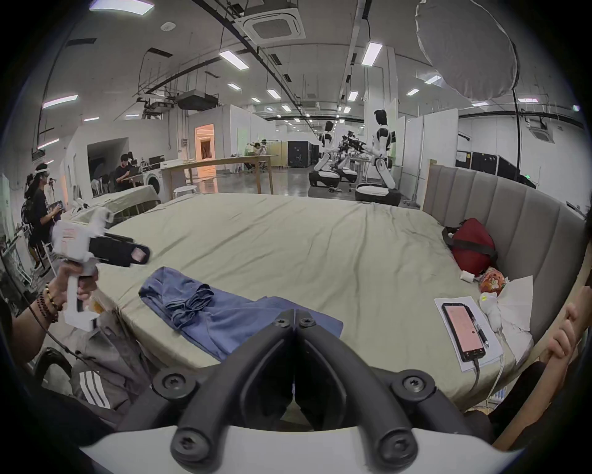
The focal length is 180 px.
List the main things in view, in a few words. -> Bed, blue cloth, red bag, phone, headboard, robots, people, gripper
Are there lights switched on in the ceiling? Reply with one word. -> Yes
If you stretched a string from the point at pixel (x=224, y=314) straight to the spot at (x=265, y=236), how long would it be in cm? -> 37.8
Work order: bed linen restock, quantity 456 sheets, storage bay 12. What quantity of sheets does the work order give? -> The work order gives a quantity of 456 sheets.
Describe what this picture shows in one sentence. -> A wide-angle view over a bed with a pale green sheet and a crumpled blue garment on it, in a large bright room with people and robots in the background.
